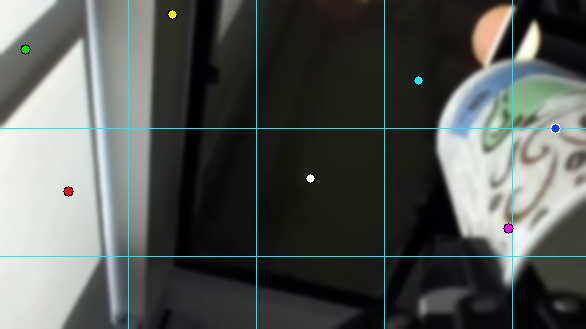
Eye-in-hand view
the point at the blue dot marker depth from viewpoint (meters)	0.154
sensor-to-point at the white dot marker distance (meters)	1.649
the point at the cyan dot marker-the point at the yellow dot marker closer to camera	point at the yellow dot marker
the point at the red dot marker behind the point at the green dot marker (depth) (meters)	0.234
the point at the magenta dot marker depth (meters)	0.144
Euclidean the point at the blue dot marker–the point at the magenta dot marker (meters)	0.031
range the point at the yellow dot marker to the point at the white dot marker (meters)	0.643
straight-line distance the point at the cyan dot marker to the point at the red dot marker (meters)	0.793
